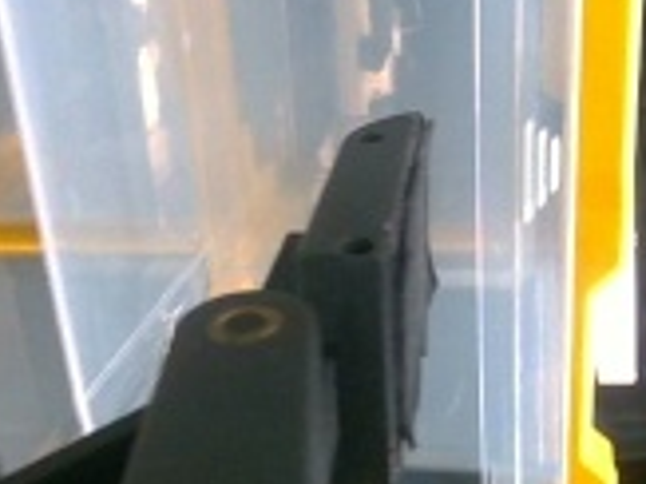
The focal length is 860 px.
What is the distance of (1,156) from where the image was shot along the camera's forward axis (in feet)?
0.81

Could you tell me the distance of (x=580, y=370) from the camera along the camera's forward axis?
0.22m

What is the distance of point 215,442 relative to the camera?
63 mm

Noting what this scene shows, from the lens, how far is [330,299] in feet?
0.27

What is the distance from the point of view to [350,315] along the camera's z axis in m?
0.08

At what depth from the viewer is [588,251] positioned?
0.21 m

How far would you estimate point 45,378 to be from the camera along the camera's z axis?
0.27 metres

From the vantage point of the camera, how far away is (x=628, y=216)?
8.06 inches
